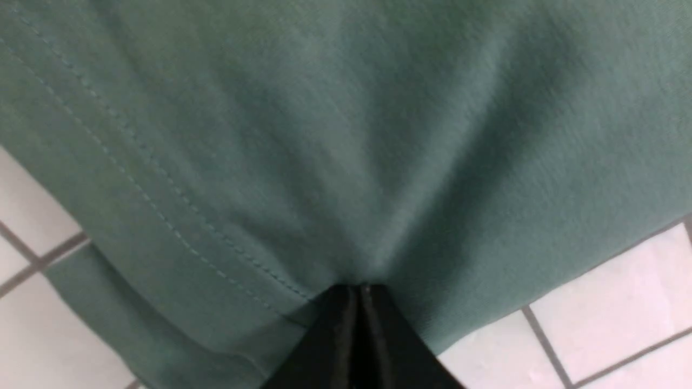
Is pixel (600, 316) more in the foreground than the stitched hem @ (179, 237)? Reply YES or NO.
NO.
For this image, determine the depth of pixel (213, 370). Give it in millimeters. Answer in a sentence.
Pixel (213, 370) lies at roughly 123 millimeters from the camera.
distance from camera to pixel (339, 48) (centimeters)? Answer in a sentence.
The range from the camera to pixel (339, 48) is 10.0 centimeters.
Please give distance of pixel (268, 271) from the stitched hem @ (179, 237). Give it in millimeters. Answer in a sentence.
A string stretched from pixel (268, 271) to the stitched hem @ (179, 237) would measure 21 millimeters.
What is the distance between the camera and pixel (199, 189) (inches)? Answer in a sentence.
Pixel (199, 189) sits 4.2 inches from the camera.
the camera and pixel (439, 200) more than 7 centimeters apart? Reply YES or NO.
YES.
